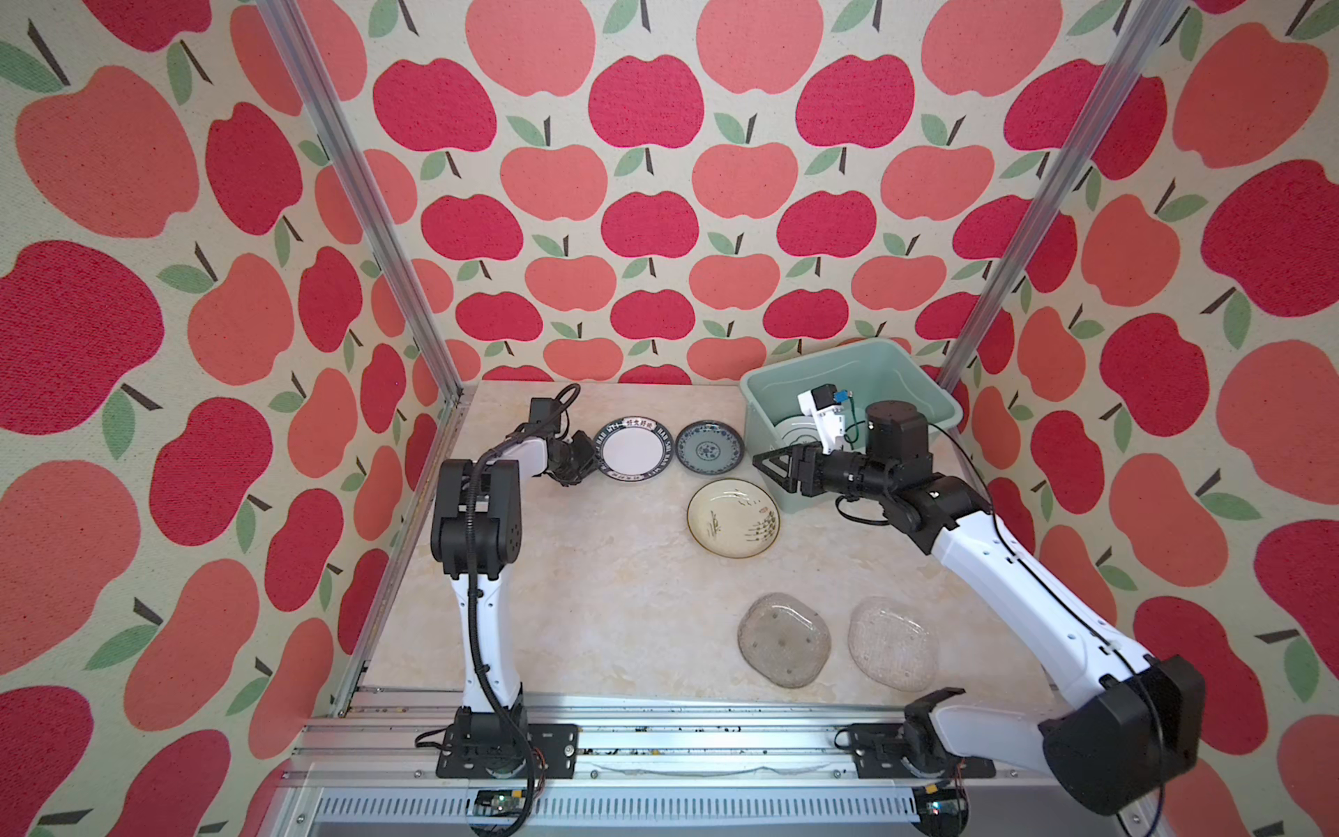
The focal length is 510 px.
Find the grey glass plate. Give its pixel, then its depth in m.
(783, 639), 0.864 m
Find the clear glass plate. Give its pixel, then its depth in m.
(893, 642), 0.857 m
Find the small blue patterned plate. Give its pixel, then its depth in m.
(710, 448), 1.116 m
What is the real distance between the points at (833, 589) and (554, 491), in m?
0.570
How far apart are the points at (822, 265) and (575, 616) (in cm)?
83.1
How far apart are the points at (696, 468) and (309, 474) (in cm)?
67.6
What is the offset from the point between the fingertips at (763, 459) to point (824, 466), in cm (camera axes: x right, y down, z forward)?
6.5, 0.6, -8.5
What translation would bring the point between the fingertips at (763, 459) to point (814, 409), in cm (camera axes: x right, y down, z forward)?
5.6, -7.0, -7.0
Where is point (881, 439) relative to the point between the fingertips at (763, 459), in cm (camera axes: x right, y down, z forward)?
11.1, -2.9, -15.4
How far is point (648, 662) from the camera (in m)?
0.842
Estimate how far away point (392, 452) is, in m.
1.023
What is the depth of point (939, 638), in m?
0.854
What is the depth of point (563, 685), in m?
0.826
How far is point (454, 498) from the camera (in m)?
0.612
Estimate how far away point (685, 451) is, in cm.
111.3
